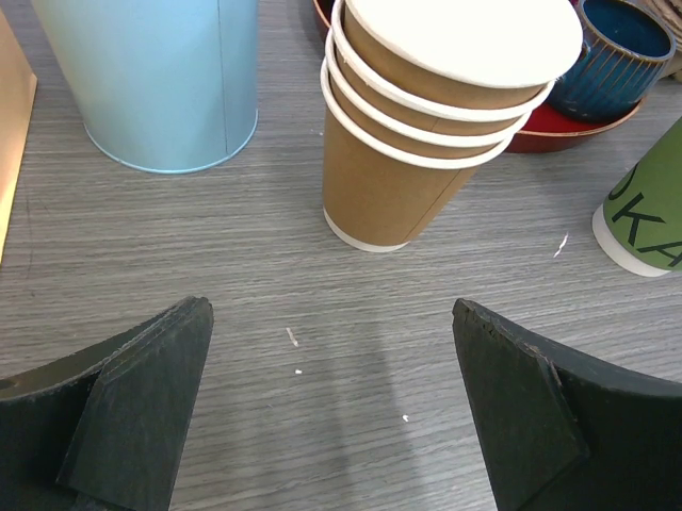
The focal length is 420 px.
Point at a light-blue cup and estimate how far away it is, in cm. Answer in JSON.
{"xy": [162, 73], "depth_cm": 19.2}
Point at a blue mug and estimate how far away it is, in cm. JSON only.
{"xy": [635, 63], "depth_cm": 28.7}
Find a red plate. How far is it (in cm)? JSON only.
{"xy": [536, 137], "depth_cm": 28.7}
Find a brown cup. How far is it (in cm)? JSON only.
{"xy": [420, 82], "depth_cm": 13.4}
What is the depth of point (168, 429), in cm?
11.2
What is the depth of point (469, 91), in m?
0.134
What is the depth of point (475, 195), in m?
0.283
